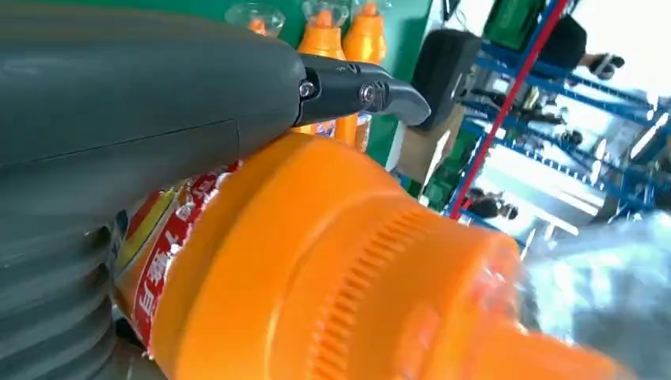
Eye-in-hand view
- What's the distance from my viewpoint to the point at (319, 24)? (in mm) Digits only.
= 432
